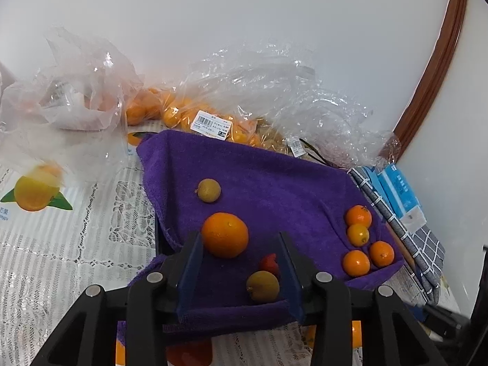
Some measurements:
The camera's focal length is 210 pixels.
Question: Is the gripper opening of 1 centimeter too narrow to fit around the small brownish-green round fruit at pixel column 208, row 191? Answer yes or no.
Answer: yes

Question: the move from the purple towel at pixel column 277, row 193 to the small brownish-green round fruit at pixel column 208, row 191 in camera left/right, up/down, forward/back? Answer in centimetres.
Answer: left 8.4 centimeters, up 0.6 centimeters, back 7.5 centimeters

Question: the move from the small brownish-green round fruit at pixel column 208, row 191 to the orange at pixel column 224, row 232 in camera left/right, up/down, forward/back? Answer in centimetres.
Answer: right 1.9 centimeters, down 3.1 centimeters, back 4.6 centimeters

